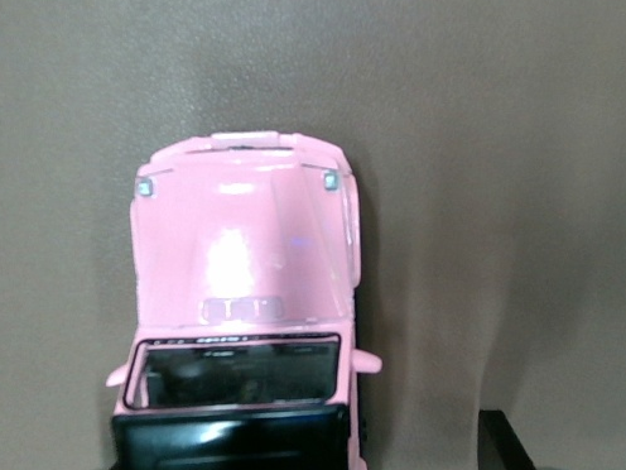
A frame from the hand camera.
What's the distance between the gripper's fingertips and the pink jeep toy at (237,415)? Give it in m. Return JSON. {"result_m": 0.073}
